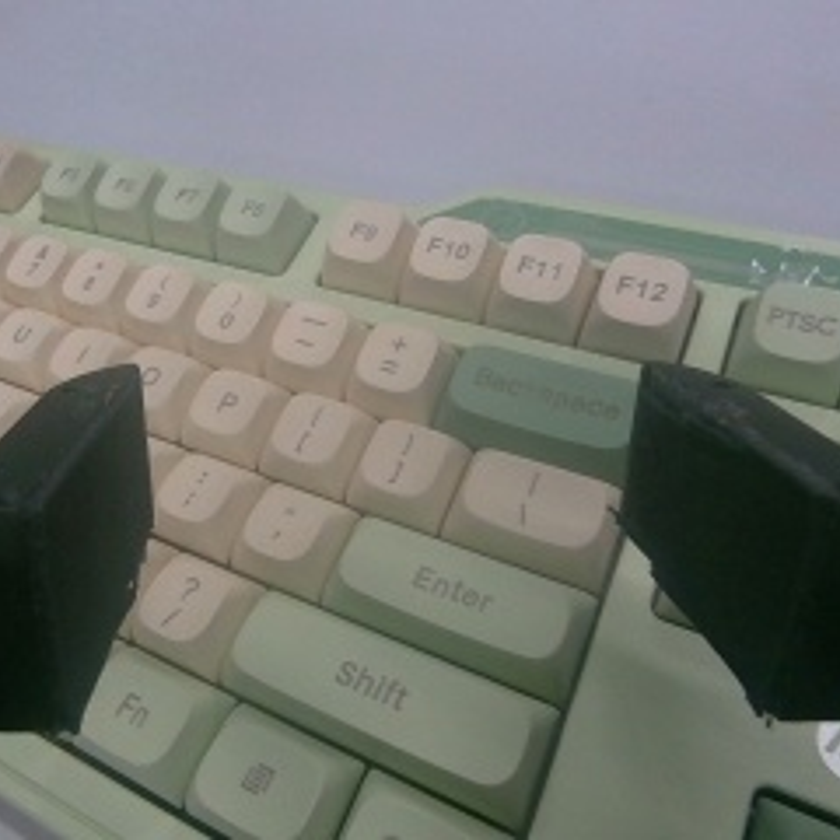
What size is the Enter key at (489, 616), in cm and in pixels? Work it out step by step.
True span: about 3.9 cm
Endpoints: (341, 557), (578, 652)
Apparent span = sqrt((578 - 341)^2 + (652 - 557)^2) = 255 px
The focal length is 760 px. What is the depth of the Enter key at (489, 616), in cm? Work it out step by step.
Distance = focal length * true span / apparent span = 760 * 3.9 / 255 = 11.6 cm
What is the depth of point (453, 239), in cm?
15.3
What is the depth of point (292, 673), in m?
0.117
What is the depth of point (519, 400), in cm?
13.3
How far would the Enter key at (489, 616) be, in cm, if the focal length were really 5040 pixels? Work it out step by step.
Distance = focal length * true span / apparent span = 5040 * 3.9 / 255 = 77.1 cm
